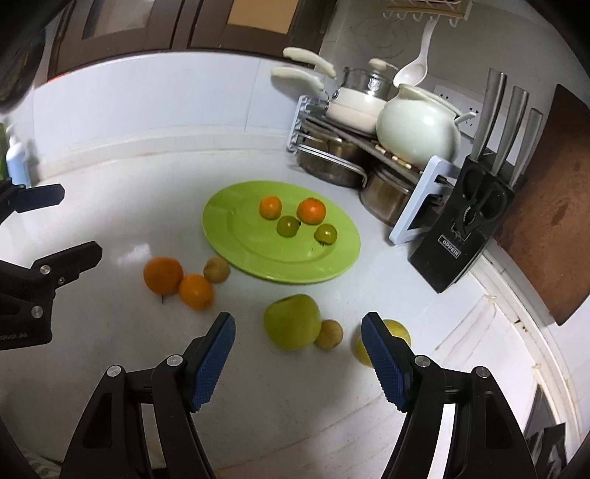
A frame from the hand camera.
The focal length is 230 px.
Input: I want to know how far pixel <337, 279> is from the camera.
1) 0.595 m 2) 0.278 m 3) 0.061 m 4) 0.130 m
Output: 2
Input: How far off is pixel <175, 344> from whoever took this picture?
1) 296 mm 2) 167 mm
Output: 2
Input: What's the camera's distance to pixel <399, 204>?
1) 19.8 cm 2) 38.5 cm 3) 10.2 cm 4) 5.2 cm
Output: 2
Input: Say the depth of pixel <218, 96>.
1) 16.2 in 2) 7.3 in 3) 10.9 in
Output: 1
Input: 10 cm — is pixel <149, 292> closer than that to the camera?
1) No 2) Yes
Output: 1
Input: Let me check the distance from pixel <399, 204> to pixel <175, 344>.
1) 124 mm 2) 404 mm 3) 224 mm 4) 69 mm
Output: 2
